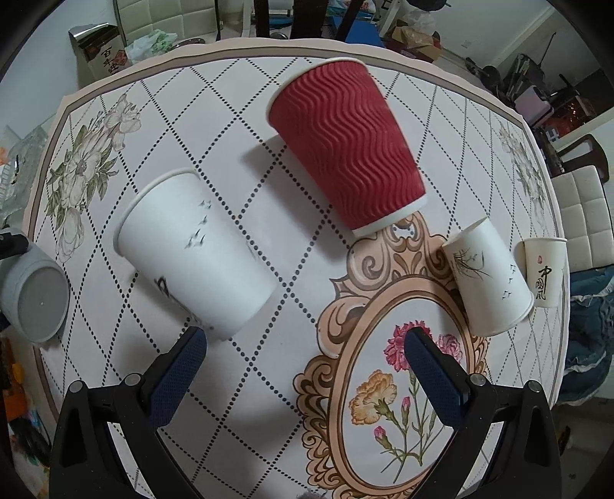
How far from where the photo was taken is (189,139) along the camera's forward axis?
0.576 ft

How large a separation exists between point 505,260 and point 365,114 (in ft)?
0.513

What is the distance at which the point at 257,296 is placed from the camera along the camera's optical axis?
123 millimetres

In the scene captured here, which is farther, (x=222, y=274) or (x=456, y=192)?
(x=456, y=192)

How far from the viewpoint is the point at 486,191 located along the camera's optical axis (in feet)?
0.729

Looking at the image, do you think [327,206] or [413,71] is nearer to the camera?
[327,206]

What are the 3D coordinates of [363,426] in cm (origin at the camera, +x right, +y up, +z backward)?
(5.2, -14.8, -16.9)

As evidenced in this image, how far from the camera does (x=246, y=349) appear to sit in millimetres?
164

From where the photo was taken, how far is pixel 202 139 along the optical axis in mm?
177

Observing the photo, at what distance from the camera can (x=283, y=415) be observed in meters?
0.161

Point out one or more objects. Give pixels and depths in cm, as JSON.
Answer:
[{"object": "floral-patterned worktop", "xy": [268, 384], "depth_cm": 16.4}]

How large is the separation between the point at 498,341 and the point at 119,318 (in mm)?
397

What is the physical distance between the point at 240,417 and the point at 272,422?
0.027 meters

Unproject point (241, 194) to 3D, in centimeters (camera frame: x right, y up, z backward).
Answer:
(-5.0, 5.2, -17.7)

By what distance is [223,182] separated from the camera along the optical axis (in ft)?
0.577

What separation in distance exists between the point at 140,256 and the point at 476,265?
229 mm

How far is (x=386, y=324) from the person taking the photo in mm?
182

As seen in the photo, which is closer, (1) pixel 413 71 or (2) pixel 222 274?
(2) pixel 222 274
